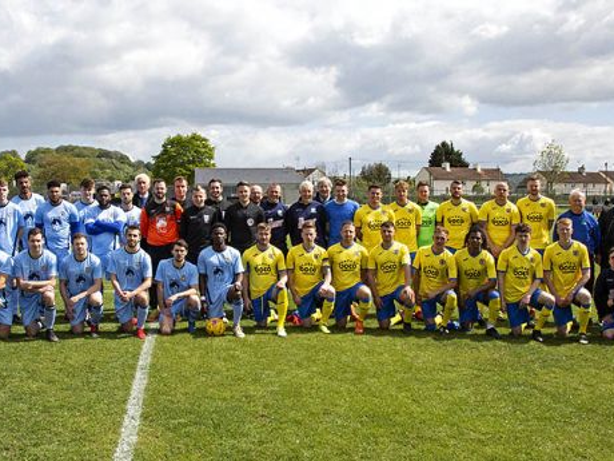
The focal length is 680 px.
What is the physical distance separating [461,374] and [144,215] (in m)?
4.43

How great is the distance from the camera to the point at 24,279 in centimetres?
723

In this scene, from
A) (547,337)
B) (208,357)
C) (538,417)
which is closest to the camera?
(538,417)

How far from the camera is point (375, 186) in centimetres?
865

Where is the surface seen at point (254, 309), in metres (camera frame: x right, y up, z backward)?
(-0.63, -0.94, -8.04)

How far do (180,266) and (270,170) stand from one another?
208 feet

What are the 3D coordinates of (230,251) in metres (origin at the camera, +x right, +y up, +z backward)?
(-0.89, -0.25, -7.73)

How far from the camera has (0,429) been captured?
14.3 ft

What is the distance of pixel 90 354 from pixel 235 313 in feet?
5.68

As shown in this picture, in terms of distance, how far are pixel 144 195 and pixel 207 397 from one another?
15.3ft

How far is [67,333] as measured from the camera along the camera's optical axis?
738cm

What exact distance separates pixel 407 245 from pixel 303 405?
168 inches

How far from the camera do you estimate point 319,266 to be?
806cm

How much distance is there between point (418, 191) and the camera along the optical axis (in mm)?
9093

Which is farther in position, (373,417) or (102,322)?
(102,322)

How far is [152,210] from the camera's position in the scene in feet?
27.5

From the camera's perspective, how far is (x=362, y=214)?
28.8 feet

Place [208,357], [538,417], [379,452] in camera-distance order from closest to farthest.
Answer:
[379,452] < [538,417] < [208,357]

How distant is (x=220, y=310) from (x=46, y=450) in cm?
361

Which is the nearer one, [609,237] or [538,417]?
[538,417]

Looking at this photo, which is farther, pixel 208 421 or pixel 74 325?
pixel 74 325

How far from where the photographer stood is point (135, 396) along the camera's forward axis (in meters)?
5.10

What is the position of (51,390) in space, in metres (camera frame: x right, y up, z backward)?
(-2.01, -1.26, -5.20)
